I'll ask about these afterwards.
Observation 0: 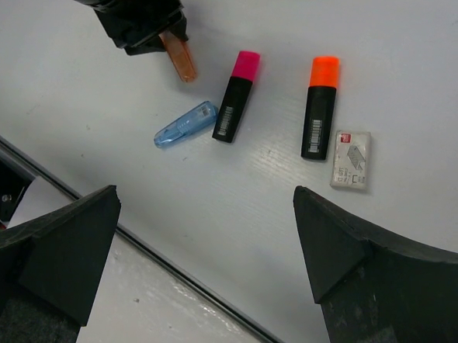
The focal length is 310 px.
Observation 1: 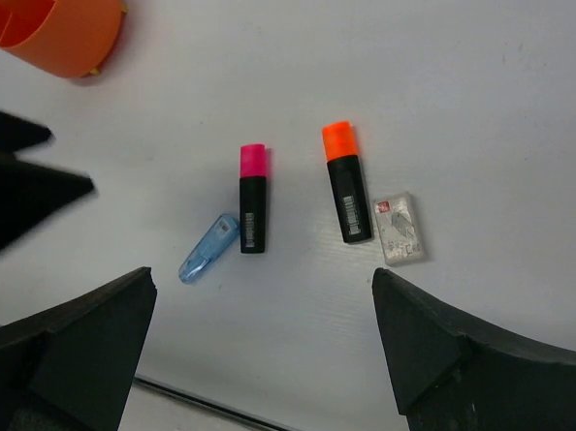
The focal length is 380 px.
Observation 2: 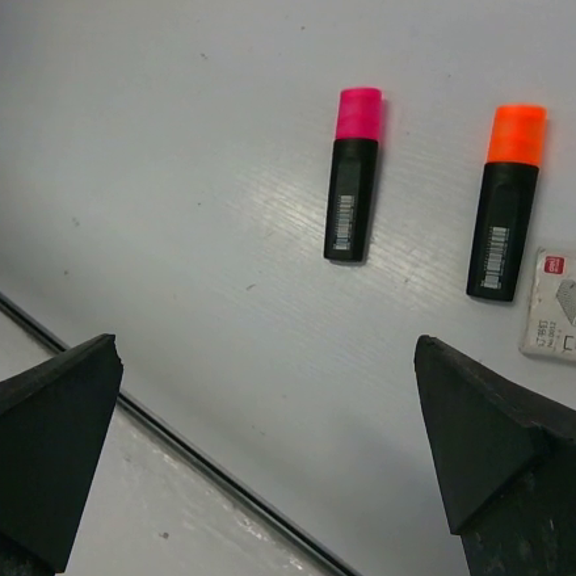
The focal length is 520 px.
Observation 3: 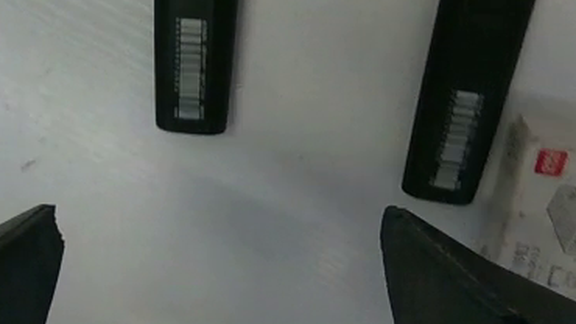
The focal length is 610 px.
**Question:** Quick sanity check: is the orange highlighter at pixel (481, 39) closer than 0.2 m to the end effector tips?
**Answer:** Yes

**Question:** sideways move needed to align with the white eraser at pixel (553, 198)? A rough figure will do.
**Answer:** 0.10 m right

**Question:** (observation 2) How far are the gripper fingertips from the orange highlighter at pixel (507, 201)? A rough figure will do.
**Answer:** 0.18 m

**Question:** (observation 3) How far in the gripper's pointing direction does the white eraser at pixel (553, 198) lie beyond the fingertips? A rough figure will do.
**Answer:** 0.03 m

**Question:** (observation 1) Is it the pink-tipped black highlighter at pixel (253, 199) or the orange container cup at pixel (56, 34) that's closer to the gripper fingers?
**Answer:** The pink-tipped black highlighter

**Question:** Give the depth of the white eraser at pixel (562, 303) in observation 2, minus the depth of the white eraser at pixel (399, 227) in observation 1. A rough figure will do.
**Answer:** -0.05 m

